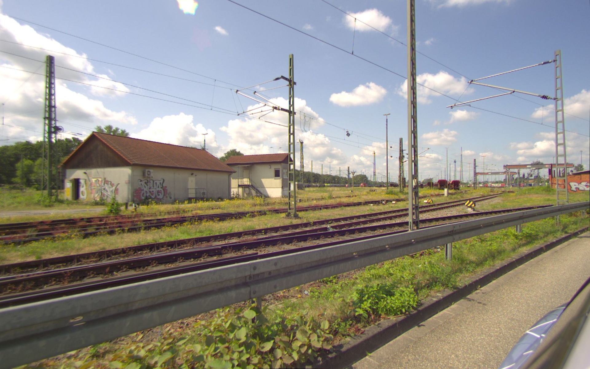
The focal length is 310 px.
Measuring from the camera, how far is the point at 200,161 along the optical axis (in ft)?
121

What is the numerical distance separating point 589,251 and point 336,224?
23.9ft

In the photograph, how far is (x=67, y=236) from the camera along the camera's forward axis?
9359 millimetres

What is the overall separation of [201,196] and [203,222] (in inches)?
904

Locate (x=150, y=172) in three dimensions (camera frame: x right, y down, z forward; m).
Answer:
(-12.89, -0.74, 27.94)

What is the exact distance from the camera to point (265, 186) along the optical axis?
43.5 m

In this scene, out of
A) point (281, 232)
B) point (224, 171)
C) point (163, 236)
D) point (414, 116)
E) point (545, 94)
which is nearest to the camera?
point (414, 116)

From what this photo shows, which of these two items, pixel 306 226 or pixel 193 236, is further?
pixel 306 226

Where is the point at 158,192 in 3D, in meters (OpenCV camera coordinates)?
(-12.78, 1.11, 29.40)

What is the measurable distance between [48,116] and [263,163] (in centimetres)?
2450

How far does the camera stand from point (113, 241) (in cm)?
938

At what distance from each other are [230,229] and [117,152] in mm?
20074

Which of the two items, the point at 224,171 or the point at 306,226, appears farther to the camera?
the point at 224,171

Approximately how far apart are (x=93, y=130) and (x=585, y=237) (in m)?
33.5

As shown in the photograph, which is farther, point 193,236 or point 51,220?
point 51,220

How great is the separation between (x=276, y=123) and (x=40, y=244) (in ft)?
48.4

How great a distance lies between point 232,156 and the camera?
47326 millimetres

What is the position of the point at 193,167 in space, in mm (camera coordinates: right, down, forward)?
(-10527, -1382, 32991)

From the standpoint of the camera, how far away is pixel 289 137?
16.5 m

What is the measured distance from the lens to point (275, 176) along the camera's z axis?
46.2 meters

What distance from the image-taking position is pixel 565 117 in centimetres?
1375

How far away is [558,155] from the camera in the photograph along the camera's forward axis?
45.7ft

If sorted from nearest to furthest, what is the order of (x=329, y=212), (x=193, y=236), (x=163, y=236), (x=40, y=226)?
(x=163, y=236) < (x=193, y=236) < (x=40, y=226) < (x=329, y=212)
